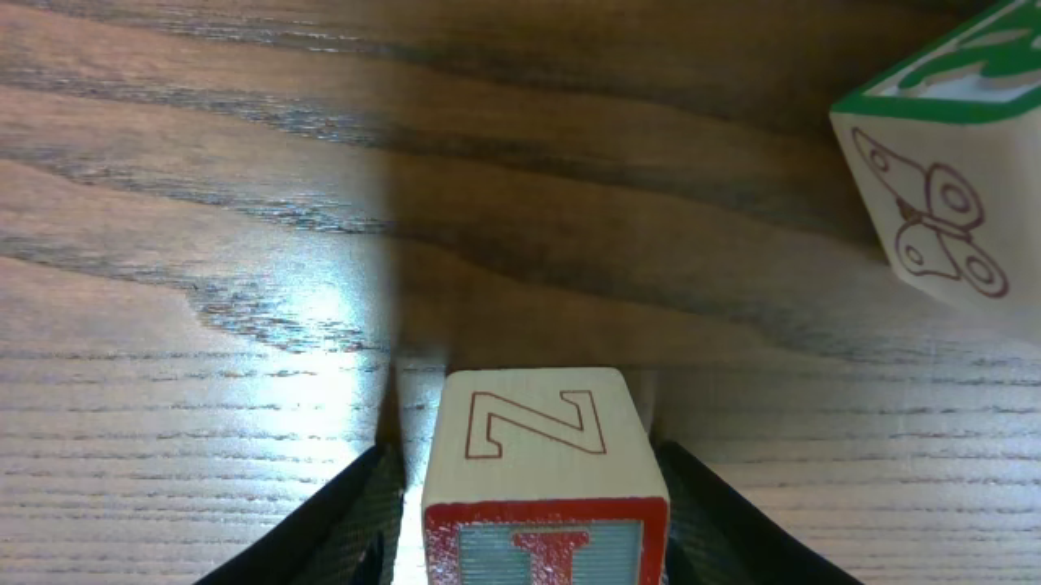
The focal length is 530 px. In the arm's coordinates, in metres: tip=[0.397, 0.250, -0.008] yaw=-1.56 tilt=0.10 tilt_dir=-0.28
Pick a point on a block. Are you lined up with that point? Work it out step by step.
Block: at (544, 489)
Spot straight below the gripper: (514, 472)
Offset right in the image ≈ 0.003 m
Offset up in the image ≈ 0.021 m (as if seen from straight overhead; perspective puts the point's pixel below the landing spot)
Image right, in the arm's axes = (cos(yaw), sin(yaw)) = (cos(-1.56), sin(-1.56)) = (0.011, -1.000)
Image up, in the arm's axes = (-sin(yaw), cos(yaw)) = (1.000, 0.011)
Move = offset right · image right + offset up · image up = 0.003 · (0.011, -1.000) + 0.021 · (1.000, 0.011) = (0.021, -0.003) m
Target = tip + move = (0.397, 0.250) + (0.021, -0.003) = (0.418, 0.247) m
Distance to move = √(0.021² + (-0.003)²) = 0.021 m
Lined up (within 0.02 m)? 0.021 ≥ 0.02, so no
